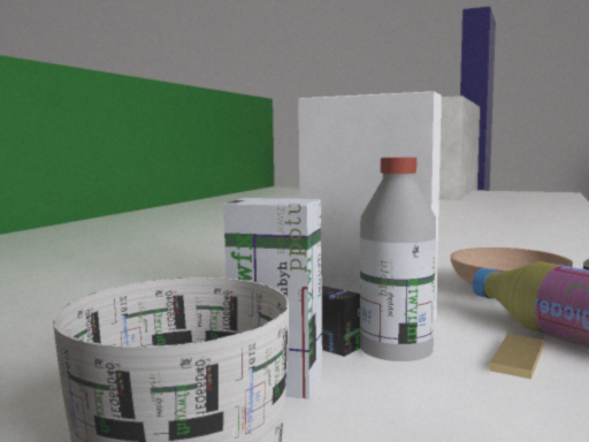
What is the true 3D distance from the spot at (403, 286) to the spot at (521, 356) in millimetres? 110
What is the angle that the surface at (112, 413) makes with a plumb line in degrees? 3
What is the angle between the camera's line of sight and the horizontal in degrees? 8
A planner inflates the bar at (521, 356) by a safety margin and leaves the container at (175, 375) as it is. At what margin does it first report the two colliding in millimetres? 180
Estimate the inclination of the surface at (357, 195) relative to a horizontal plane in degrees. 90
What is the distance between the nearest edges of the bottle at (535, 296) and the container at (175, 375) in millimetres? 260
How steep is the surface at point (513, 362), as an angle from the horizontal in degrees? 2
